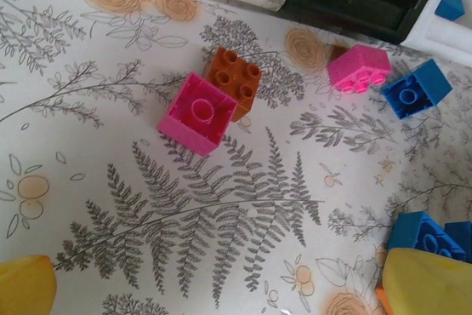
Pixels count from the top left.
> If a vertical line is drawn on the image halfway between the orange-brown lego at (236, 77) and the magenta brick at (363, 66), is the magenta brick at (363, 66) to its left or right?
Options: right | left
right
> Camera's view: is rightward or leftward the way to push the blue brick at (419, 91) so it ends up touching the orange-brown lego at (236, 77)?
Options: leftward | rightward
leftward
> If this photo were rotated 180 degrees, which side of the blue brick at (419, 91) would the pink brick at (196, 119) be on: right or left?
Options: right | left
right
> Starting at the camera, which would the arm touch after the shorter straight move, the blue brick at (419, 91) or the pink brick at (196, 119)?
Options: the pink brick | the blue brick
the pink brick
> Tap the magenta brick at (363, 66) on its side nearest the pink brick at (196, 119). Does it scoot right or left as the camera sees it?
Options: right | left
right
